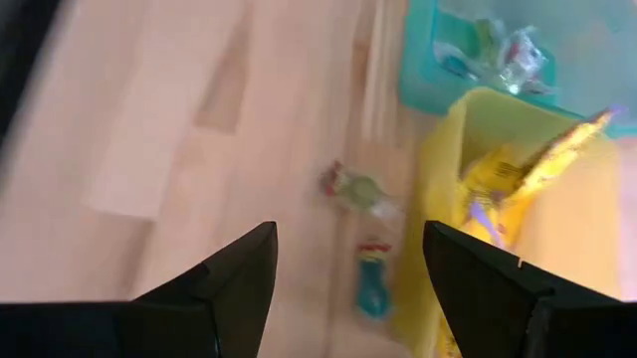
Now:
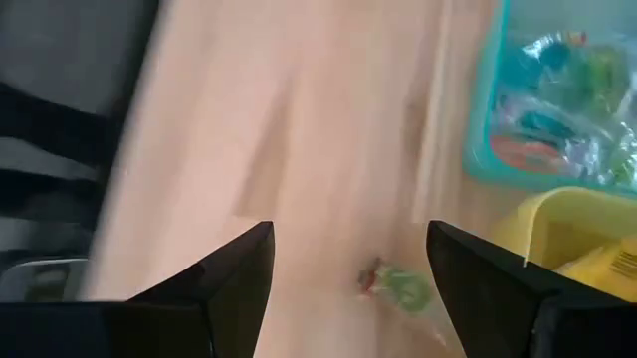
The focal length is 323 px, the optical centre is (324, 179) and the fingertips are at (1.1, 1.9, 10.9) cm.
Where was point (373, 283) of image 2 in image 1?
[333, 185]
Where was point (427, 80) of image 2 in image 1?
[369, 25]
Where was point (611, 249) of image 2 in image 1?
[497, 155]
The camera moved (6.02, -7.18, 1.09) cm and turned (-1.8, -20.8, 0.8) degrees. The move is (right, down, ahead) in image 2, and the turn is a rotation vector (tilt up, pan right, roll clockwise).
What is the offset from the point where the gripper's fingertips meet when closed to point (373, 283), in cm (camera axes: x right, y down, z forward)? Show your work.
Match in image 1: (333, 185)
Lens distortion: small
With the camera's turn undone = (333, 185) rotated by (1.8, 20.8, -0.8) degrees = (457, 174)
Parallax in y = 174 - 283 = -109 px
Pixels from centre = 174 - 179 = -5 px
Depth = (focal length × move down - pixels from centre × move ahead) / parallax = (323 × (-7.18) - (-5) × 1.09) / (-109) = (-2319.14 - (-5.45)) / (-109) = -2313.69 / (-109) = 21.2 cm
Right of the camera = (x - centre x) × depth / focal length = (373 - 324) × 21.2 / 323 = 3.2 cm
Down from the camera = (y - centre y) × depth / focal length = (283 - 179) × 21.2 / 323 = 6.8 cm
From the fingertips = (right, down, depth) - fingertips = (3.2, 6.8, 21.2) - (1.1, 1.9, 10.9) = (2.1, 4.9, 10.3) cm
Would closing now pinch that exact spot? no
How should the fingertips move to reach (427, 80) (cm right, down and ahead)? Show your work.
Match in image 1: (369, 25)
Lens distortion: small
With the camera's turn undone = (369, 25) rotated by (1.8, 20.8, -0.8) degrees = (500, -10)
Parallax in y = -10 - 80 = -90 px
Pixels from centre = -10 - 179 = -189 px
Depth = (focal length × move down - pixels from centre × move ahead) / parallax = (323 × (-7.18) - (-189) × 1.09) / (-90) = (-2319.14 - (-206.01)) / (-90) = -2113.13 / (-90) = 23.5 cm
Right of the camera = (x - centre x) × depth / focal length = (427 - 324) × 23.5 / 323 = 7.5 cm
Down from the camera = (y - centre y) × depth / focal length = (80 - 179) × 23.5 / 323 = -7.2 cm
From the fingertips = (right, down, depth) - fingertips = (7.5, -7.2, 23.5) - (1.1, 1.9, 10.9) = (6.4, -9.1, 12.6) cm
Would closing now pinch that exact spot? no
